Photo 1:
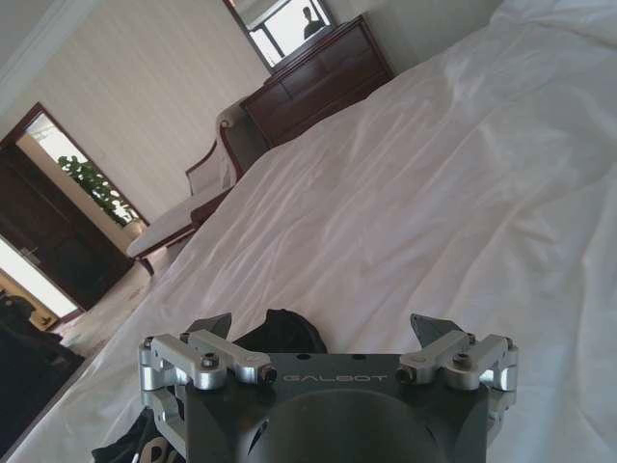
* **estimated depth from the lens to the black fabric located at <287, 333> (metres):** 0.45
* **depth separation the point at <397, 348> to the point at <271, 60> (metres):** 2.91
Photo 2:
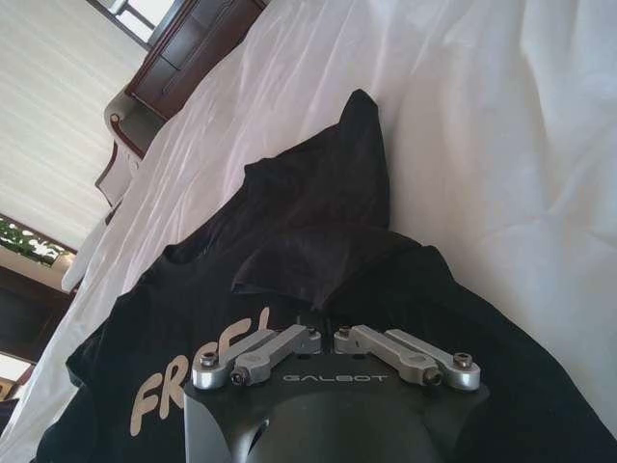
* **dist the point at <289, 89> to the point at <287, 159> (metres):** 0.18
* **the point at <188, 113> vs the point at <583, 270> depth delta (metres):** 1.02
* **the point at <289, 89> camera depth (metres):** 0.52
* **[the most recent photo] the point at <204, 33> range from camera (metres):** 2.59
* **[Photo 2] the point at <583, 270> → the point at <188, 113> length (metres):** 1.19
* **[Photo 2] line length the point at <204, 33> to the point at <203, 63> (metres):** 0.20
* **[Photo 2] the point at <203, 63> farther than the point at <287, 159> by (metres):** 2.32
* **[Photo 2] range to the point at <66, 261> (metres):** 4.72
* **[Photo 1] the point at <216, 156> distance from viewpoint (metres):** 3.79
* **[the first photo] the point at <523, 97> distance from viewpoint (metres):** 0.60
